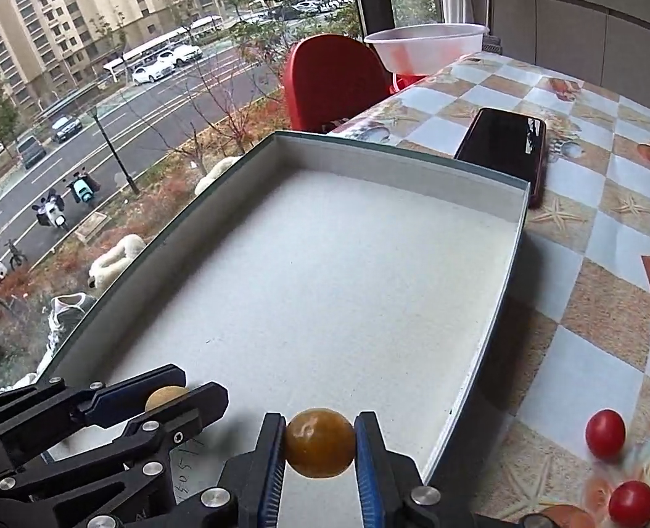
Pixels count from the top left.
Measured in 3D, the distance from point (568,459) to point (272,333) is 17.2 cm.
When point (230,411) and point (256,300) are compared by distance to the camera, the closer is point (230,411).
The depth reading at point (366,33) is 118.9 cm.
